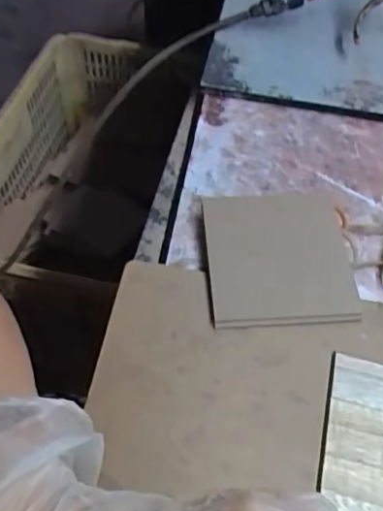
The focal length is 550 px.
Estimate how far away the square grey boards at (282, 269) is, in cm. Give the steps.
Edge pixels: (206, 262), (350, 263)
True span ≈ 11.0 cm
Span in pixels = √((350 - 206)² + (263 - 262)²) = 144 px
Depth = focal length · true span / span in pixels = 550 · 11.0 / 144 = 42.0 cm
